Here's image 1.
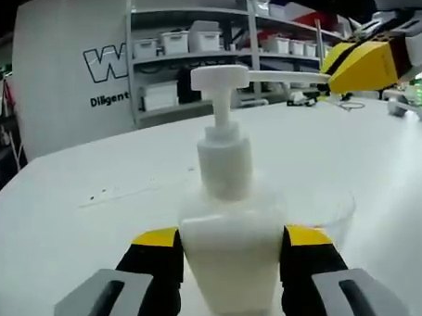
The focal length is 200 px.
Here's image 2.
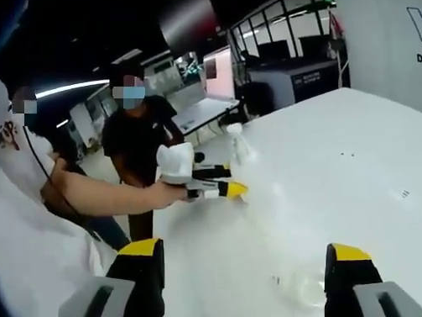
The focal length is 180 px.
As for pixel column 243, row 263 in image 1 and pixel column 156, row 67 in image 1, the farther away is pixel column 156, row 67 in image 1.
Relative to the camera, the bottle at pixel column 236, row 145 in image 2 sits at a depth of 37.8 cm.
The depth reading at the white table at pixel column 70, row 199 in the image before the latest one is 36.3 cm.
